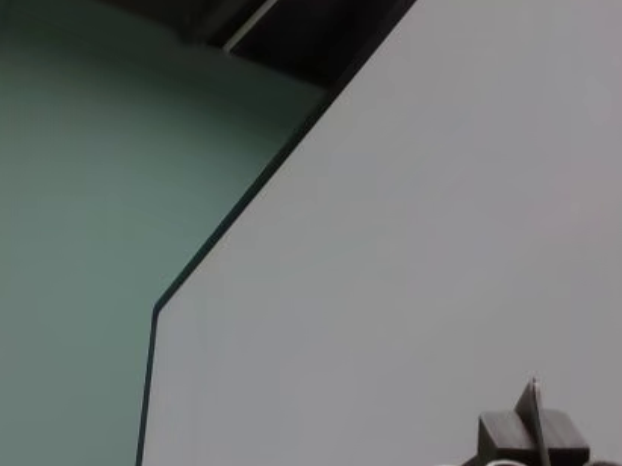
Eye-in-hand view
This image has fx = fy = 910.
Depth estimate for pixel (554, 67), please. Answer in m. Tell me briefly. Pixel (554, 67) appears at a camera distance of 0.5m.
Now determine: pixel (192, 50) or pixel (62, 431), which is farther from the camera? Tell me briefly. Given pixel (192, 50) and pixel (62, 431), the farther one from the lens is pixel (192, 50).
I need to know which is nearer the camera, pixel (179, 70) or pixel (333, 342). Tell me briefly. Looking at pixel (179, 70) and pixel (333, 342), the camera sits closer to pixel (333, 342).
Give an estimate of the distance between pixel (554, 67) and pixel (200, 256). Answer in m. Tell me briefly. As the crow flies, pixel (554, 67) to pixel (200, 256) is 0.5m.
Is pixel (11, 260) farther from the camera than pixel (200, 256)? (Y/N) Y
